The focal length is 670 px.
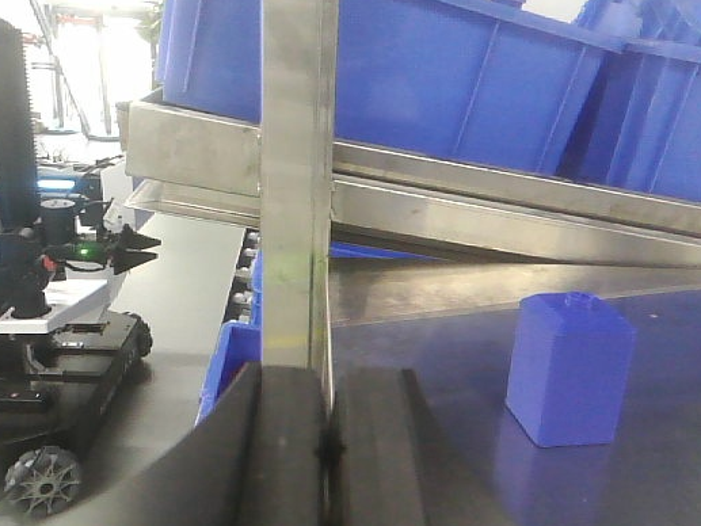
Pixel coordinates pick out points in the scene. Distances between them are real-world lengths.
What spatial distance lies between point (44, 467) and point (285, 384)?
137.6 cm

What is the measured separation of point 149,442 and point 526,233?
1201 millimetres

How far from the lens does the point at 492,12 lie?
0.666 m

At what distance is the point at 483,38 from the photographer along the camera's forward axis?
0.678 meters

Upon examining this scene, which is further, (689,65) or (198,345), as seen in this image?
(198,345)

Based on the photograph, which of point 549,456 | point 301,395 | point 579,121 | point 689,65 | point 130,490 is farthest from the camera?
point 579,121

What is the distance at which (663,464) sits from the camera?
361 millimetres

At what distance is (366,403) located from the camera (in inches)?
3.92

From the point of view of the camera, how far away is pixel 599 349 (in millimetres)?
349

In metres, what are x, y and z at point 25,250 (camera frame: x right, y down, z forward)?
(-0.562, -0.022, 1.135)

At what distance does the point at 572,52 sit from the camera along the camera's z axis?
69.9 cm

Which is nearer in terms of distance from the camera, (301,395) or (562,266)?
(301,395)

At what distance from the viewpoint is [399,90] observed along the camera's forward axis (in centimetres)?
68.3

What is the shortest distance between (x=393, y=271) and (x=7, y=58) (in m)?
1.015

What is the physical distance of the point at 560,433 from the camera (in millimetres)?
363

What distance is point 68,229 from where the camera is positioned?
45.06 inches

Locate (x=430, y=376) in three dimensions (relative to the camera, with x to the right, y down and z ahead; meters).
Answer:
(0.050, 0.071, 0.426)

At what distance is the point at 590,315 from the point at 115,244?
38.30 inches

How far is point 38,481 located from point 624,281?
116.2 centimetres

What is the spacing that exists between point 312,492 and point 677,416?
380 mm

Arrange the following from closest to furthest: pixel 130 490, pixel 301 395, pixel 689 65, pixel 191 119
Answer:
pixel 130 490 < pixel 301 395 < pixel 191 119 < pixel 689 65

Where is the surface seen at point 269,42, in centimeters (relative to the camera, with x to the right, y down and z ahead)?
(-6.6, -17.8, 53.6)

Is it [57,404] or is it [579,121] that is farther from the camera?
[57,404]
